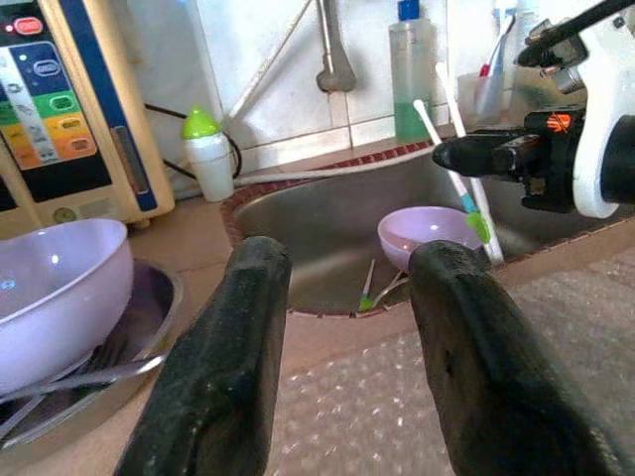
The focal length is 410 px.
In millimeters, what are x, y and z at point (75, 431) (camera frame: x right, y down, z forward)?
(-124, 100, 198)

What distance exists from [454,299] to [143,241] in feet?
1.36

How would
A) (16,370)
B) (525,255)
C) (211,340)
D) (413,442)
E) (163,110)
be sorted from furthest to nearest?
(163,110), (525,255), (16,370), (413,442), (211,340)

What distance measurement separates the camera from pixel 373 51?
63.5 centimetres

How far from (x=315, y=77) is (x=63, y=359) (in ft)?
1.71

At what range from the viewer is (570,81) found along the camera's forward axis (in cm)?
20.7

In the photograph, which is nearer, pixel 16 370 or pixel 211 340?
pixel 211 340

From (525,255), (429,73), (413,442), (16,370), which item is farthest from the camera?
(429,73)

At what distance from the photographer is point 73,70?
363 mm

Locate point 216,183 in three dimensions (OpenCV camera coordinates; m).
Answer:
(-0.134, -0.064, 0.506)

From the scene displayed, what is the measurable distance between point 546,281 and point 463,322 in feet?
0.76

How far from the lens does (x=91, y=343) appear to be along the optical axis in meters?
0.23

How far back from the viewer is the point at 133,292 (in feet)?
0.97

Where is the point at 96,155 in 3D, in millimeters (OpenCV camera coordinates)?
(-223, -78, 392)

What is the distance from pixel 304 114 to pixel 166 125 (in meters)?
0.21

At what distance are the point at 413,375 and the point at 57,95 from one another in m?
0.39

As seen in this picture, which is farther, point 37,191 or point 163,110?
point 163,110

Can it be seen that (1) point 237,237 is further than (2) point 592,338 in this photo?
Yes

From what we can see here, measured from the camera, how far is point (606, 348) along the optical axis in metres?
0.20

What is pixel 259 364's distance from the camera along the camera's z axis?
0.06 metres

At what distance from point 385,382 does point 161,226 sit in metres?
0.34

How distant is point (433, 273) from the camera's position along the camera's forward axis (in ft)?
0.29

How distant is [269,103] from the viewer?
601 mm
